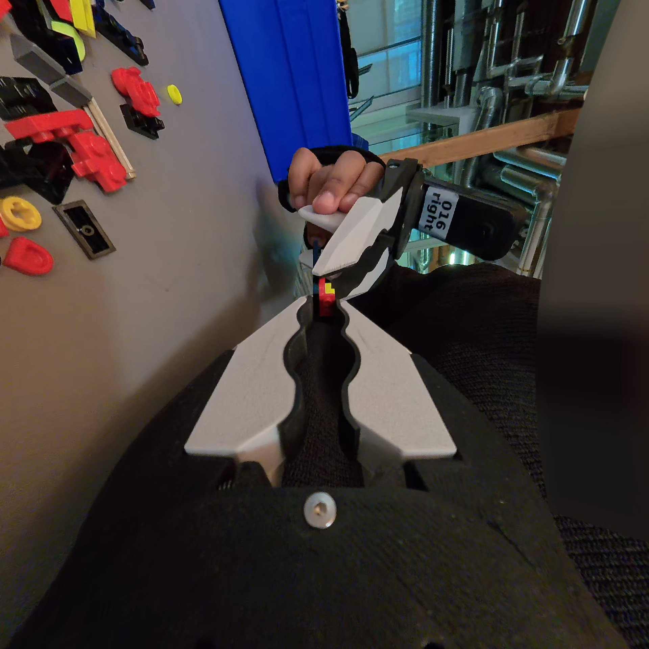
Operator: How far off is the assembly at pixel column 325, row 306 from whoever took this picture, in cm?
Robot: Approx. 13.9 centimeters.
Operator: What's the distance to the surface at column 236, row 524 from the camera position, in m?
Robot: Approx. 0.048 meters.
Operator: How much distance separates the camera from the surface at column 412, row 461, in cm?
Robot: Approx. 6.3 centimeters.
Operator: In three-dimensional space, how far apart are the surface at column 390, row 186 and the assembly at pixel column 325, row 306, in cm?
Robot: Approx. 9.2 centimeters.
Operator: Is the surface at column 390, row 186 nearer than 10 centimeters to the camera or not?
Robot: No.
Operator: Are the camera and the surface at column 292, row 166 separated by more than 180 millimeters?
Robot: Yes.
